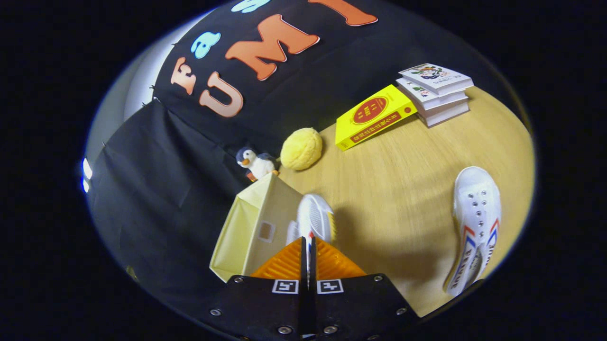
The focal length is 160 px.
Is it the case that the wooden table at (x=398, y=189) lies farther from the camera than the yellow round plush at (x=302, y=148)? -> Nope
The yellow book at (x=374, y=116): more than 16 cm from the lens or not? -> Yep
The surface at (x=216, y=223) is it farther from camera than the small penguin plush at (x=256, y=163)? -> Yep
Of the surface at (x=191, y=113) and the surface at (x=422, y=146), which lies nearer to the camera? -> surface at (x=422, y=146)
